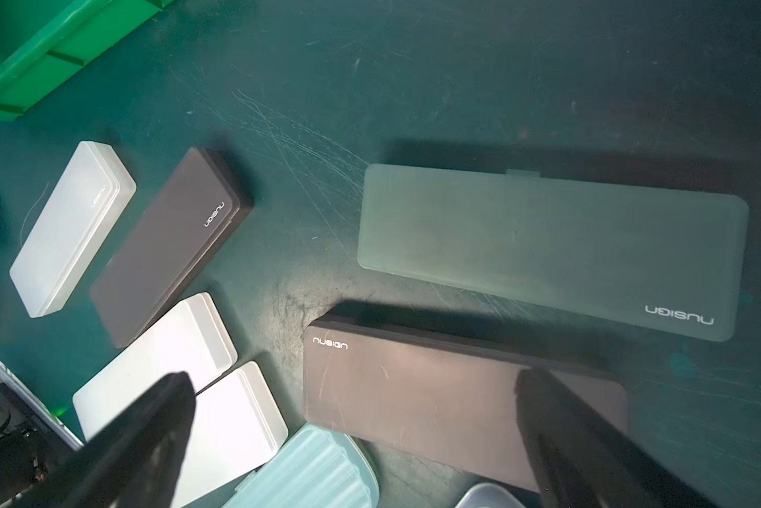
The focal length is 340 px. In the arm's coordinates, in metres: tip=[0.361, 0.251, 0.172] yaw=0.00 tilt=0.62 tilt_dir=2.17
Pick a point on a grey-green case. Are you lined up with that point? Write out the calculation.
Grey-green case: at (629, 254)
Spot straight below the gripper: (433, 291)
Gap right in the image: about 0.106 m
Gap up in the image: about 0.031 m
Image right, in the arm's axes = (cos(yaw), sin(yaw)) = (cos(0.00), sin(0.00)) = (1.000, 0.000)
Image up, in the arm's axes = (-sin(yaw), cos(yaw)) = (0.000, 1.000)
Move = gap right * image right + gap up * image up = 0.106 * (1.000, 0.000) + 0.031 * (0.000, 1.000) = (0.106, 0.031) m
Goal = tip + move = (0.361, 0.251) + (0.106, 0.031) = (0.467, 0.282) m
Distance to move = sqrt(0.106^2 + 0.031^2) = 0.110 m
Lined up (within 0.02 m)? 0.110 >= 0.02, so no
